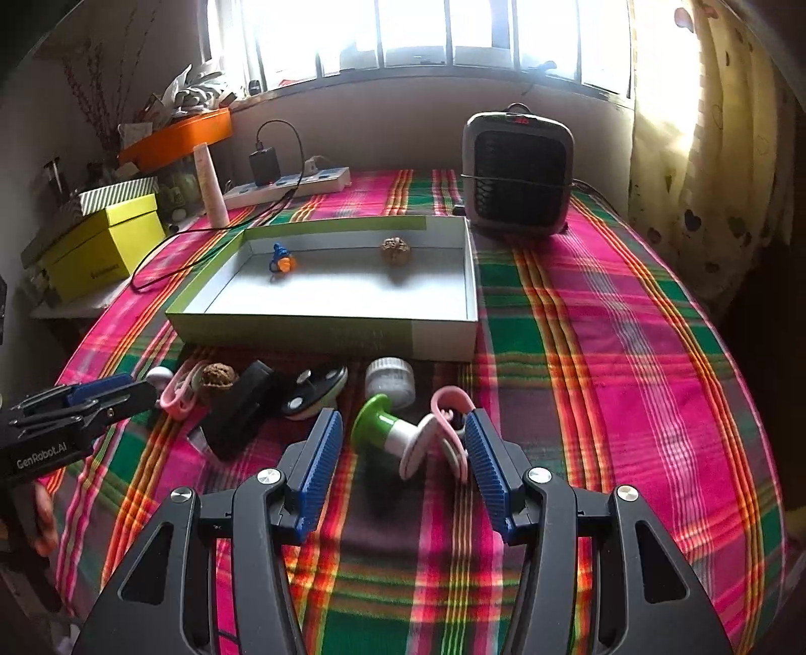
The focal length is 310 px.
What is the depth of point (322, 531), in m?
0.125
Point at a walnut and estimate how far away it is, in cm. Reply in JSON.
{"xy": [396, 251], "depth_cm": 26.1}
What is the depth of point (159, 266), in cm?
35.2
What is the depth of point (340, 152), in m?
0.579
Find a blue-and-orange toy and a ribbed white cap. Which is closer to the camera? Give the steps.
Blue-and-orange toy: pixel (280, 262), depth ~ 27.7 cm
Ribbed white cap: pixel (391, 381), depth ~ 16.0 cm
Depths: 16.0 < 27.7
Closer to the camera: ribbed white cap
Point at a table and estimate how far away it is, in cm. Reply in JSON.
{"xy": [630, 323], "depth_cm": 20.6}
